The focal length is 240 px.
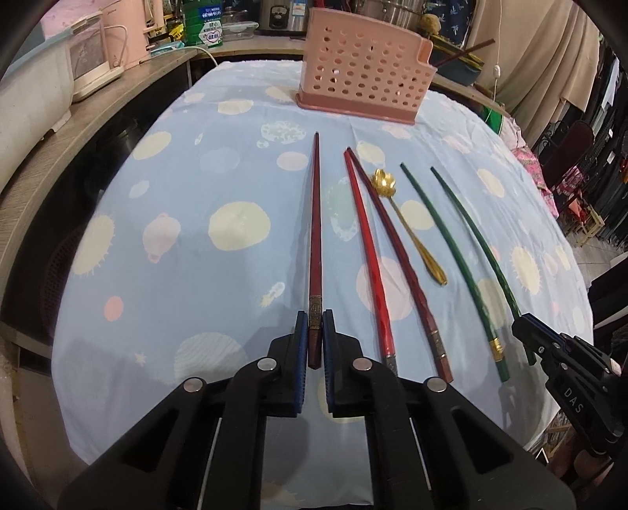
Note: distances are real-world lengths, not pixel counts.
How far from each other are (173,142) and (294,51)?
1.679 ft

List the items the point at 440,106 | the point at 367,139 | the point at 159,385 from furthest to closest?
1. the point at 440,106
2. the point at 367,139
3. the point at 159,385

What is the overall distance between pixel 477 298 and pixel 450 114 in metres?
0.45

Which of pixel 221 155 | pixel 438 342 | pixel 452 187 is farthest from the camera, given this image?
pixel 452 187

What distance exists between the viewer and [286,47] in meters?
0.48

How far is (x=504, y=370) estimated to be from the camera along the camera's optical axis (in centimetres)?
13.5

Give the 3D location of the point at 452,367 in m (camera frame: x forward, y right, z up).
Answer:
(0.138, 0.098, -0.080)

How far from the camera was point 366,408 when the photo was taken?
2.48 inches

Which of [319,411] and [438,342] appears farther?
[438,342]

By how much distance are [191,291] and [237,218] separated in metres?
0.07

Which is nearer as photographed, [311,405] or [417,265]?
[311,405]

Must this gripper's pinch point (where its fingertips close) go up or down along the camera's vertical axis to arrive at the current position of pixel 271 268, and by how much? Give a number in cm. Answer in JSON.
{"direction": "up", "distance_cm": 2.5}

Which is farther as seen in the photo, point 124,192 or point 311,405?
point 124,192

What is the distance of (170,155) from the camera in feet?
0.68

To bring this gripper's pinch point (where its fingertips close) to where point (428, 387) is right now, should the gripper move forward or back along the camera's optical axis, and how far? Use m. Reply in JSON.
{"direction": "back", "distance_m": 0.069}

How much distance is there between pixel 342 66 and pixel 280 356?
31.4 centimetres

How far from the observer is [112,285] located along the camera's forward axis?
0.439 ft

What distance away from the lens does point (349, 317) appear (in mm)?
150

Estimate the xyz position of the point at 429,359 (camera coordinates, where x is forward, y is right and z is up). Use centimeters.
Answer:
(14.0, 7.8, -7.1)

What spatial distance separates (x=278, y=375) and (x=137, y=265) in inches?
5.64

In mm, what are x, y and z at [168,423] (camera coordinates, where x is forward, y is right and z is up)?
(46, -41, -48)

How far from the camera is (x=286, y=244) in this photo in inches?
6.77

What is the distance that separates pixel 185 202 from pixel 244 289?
9.6 cm

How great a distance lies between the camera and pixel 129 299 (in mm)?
132

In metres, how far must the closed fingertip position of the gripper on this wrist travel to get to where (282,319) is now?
0.02

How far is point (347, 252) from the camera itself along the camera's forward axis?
17.6 centimetres

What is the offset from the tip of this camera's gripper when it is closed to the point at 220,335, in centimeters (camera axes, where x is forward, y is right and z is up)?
(0.2, -5.7, -1.4)
